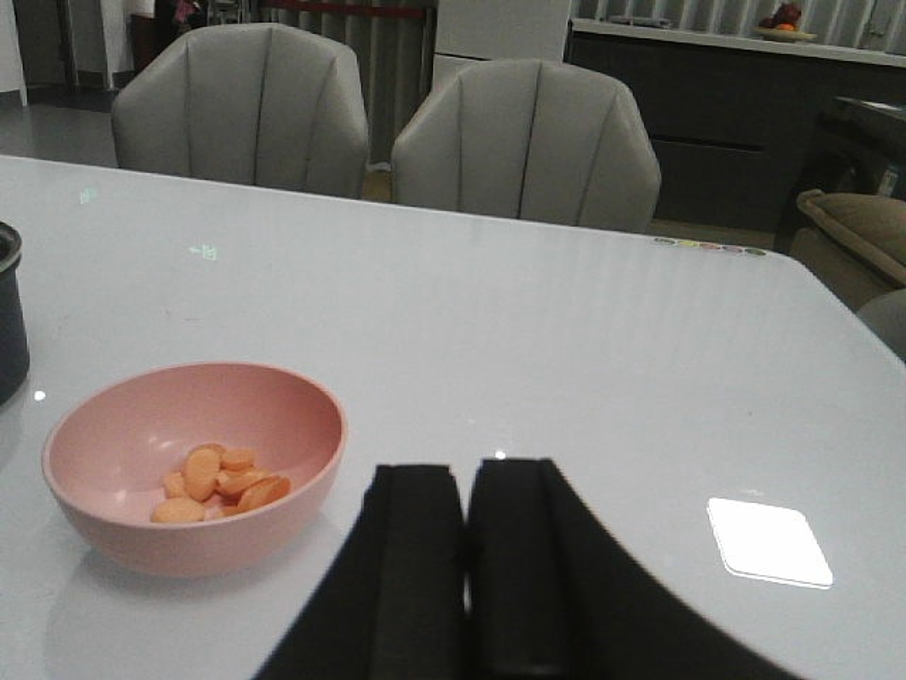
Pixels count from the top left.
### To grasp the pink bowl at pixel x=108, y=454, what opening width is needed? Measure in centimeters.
Approx. 12.0 centimeters

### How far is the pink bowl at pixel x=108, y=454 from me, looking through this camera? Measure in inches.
Approx. 13.6 inches

